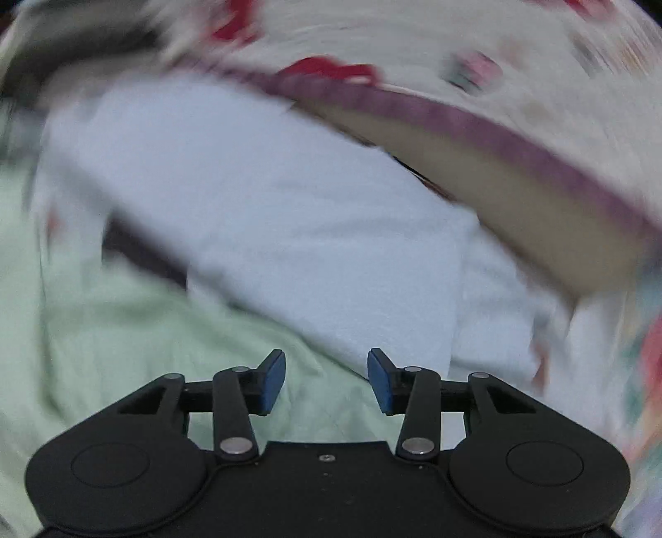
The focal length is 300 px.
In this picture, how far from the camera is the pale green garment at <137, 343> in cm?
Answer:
15.8cm
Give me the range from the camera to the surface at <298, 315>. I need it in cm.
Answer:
20.6cm
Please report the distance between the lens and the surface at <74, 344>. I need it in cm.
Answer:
14.0cm
